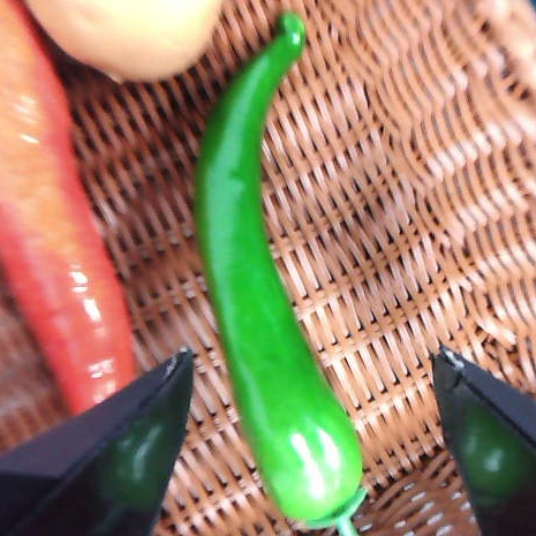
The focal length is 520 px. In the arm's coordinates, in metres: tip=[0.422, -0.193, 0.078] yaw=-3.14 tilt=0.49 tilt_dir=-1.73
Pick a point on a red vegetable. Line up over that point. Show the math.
Red vegetable: pixel (36, 213)
Spot straight below the gripper: (308, 360)
Offset right in the image ≈ -0.079 m
Offset up in the image ≈ 0.043 m
Image right, in the arm's axes = (cos(yaw), sin(yaw)) = (cos(-3.14), sin(-3.14)) = (-1.000, -0.002)
Image up, in the arm's axes = (-sin(yaw), cos(yaw)) = (0.002, -1.000)
Move = offset right × image right + offset up × image up = -0.079 × (-1.000, -0.002) + 0.043 × (0.002, -1.000) = (0.079, -0.043) m
Target = tip + move = (0.422, -0.193) + (0.079, -0.043) = (0.501, -0.236) m
Length of the move = √(0.079² + (-0.043)²) = 0.090 m
Lined up before moving (within 0.02 m)? 0.090 ≥ 0.02, so no
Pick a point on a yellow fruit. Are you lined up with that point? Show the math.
Yellow fruit: pixel (128, 22)
Spot straight below the gripper: (308, 360)
Offset right in the image ≈ -0.052 m
Offset up in the image ≈ 0.097 m
Image right, in the arm's axes = (cos(yaw), sin(yaw)) = (cos(-3.14), sin(-3.14)) = (-1.000, -0.002)
Image up, in the arm's axes = (-sin(yaw), cos(yaw)) = (0.002, -1.000)
Move = offset right × image right + offset up × image up = -0.052 × (-1.000, -0.002) + 0.097 × (0.002, -1.000) = (0.052, -0.097) m
Target = tip + move = (0.422, -0.193) + (0.052, -0.097) = (0.474, -0.290) m
Length of the move = √(0.052² + (-0.097)²) = 0.110 m
Lined up (within 0.02 m)? 0.110 ≥ 0.02, so no
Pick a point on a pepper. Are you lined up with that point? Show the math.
Pepper: pixel (255, 317)
Spot straight below the gripper: (308, 360)
Offset right in the image ≈ -0.016 m
Offset up in the image ≈ 0.013 m
Image right, in the arm's axes = (cos(yaw), sin(yaw)) = (cos(-3.14), sin(-3.14)) = (-1.000, -0.002)
Image up, in the arm's axes = (-sin(yaw), cos(yaw)) = (0.002, -1.000)
Move = offset right × image right + offset up × image up = -0.016 × (-1.000, -0.002) + 0.013 × (0.002, -1.000) = (0.016, -0.013) m
Target = tip + move = (0.422, -0.193) + (0.016, -0.013) = (0.438, -0.206) m
Length of the move = √(0.016² + (-0.013)²) = 0.021 m
Lined up (within 0.02 m)? 0.021 ≥ 0.02, so no
